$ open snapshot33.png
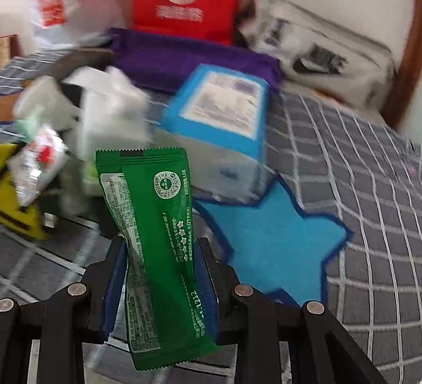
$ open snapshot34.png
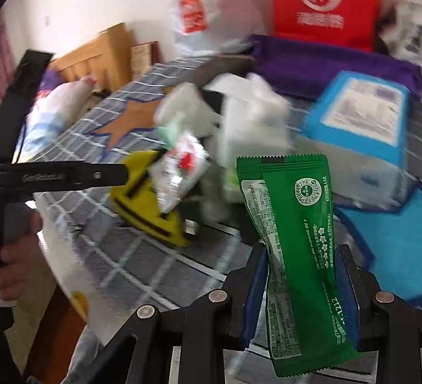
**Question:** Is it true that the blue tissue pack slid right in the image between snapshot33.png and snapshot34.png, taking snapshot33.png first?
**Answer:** yes

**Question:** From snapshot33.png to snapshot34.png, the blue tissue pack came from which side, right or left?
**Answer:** left

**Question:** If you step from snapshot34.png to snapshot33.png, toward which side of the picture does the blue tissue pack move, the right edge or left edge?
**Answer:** left edge

